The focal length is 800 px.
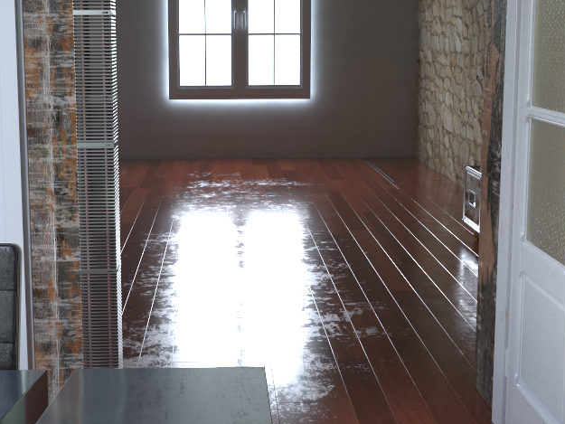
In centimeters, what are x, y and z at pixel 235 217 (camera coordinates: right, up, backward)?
(-37, -4, -624)

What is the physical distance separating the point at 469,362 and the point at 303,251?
1871 mm

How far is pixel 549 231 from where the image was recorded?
100 inches

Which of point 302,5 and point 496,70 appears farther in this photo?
point 302,5

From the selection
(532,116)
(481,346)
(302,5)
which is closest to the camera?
(532,116)

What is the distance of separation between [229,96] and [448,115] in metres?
2.45

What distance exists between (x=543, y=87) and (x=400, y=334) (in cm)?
171

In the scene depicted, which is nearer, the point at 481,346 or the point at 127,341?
the point at 481,346

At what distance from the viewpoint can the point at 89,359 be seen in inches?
101

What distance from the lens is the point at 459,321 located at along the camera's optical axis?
13.4 feet

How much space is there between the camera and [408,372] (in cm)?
349

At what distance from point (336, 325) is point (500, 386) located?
3.83 ft

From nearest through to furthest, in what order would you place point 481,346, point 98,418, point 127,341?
point 98,418, point 481,346, point 127,341

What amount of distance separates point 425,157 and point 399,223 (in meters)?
2.90

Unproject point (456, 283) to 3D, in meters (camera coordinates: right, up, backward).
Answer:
(0.99, -0.40, -4.69)

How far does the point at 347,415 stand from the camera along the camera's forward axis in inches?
122

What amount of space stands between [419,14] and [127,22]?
3250 millimetres

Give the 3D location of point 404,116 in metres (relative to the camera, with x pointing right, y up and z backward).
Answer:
(1.39, 1.10, -9.14)

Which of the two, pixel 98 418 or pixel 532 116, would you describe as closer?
pixel 98 418

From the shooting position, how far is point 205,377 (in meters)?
1.83

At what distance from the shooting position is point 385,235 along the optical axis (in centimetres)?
574

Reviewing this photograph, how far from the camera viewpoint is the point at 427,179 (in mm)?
7877

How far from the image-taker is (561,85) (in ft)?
7.89
